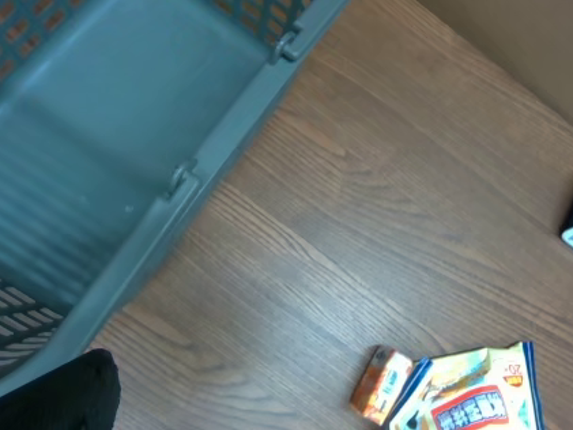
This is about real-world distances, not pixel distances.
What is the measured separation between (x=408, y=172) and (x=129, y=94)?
340mm

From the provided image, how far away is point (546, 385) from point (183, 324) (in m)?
0.450

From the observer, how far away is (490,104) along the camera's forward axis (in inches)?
23.32

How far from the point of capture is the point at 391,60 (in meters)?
0.587

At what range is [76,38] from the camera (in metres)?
0.511

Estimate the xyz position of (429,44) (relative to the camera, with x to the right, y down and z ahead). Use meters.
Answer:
(0.201, -0.240, 0.600)

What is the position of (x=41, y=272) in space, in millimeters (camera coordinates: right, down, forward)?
(-236, 57, 462)

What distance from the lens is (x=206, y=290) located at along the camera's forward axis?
0.501 m

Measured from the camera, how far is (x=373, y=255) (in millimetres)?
530

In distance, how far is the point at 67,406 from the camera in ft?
0.272

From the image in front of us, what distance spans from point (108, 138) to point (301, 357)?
0.317 meters

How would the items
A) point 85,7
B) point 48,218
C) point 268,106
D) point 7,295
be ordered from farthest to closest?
point 85,7 > point 48,218 > point 7,295 > point 268,106

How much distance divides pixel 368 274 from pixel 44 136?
379 millimetres

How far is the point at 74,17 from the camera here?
0.506 m

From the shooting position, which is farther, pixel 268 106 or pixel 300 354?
pixel 300 354

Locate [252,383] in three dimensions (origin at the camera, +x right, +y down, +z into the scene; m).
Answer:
(-0.035, 0.183, 0.486)

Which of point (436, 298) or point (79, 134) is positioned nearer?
point (79, 134)

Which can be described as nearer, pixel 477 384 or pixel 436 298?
pixel 477 384

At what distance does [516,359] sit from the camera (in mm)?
490

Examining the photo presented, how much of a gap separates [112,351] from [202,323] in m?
0.092

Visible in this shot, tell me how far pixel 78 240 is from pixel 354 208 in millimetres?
301

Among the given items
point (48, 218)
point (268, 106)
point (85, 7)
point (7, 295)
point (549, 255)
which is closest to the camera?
point (268, 106)

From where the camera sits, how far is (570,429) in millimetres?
511
